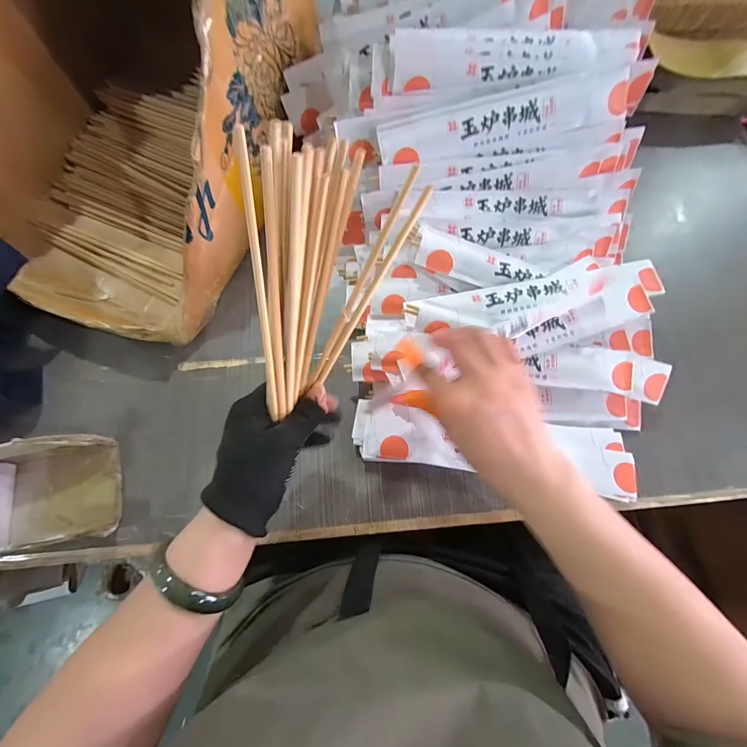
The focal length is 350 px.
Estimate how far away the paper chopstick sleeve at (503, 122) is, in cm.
38.9
